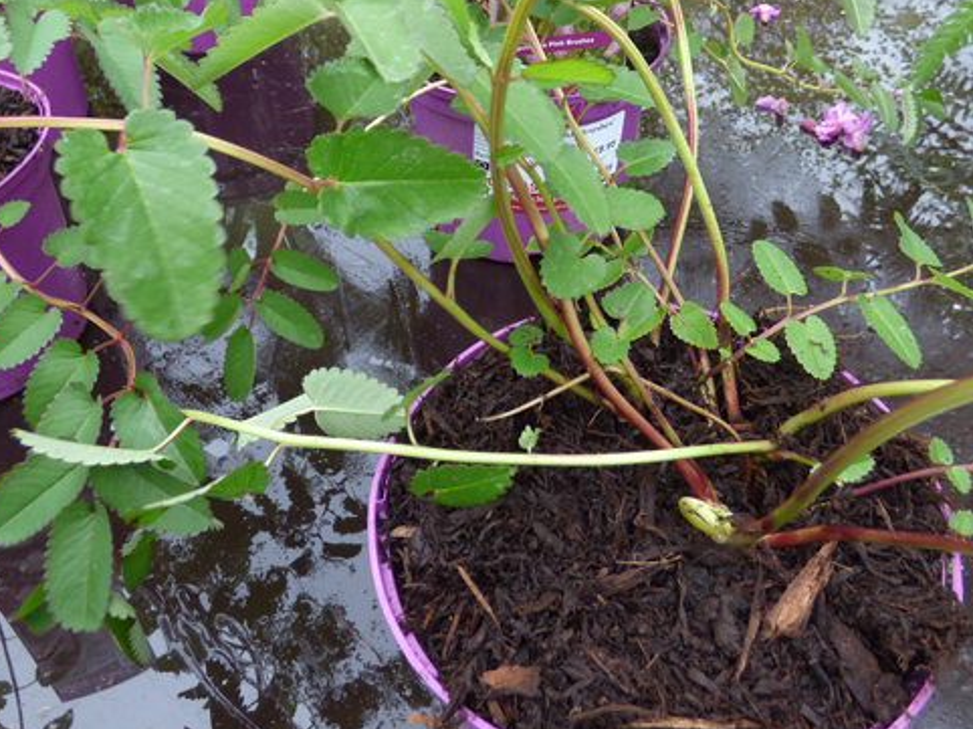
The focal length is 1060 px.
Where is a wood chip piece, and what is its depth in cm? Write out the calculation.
Pixel: (800, 598)
Endpoints: (770, 641), (834, 544)
Apparent size = √((834 − 770)² + (641 − 544)²) = 116 px
Real size ≈ 3.2 cm
Depth = focal length × real size ÷ apparent size = 1060 × 3.2 ÷ 116 = 29.2 cm
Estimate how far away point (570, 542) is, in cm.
31.8
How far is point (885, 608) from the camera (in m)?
0.296
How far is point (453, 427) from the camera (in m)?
0.349
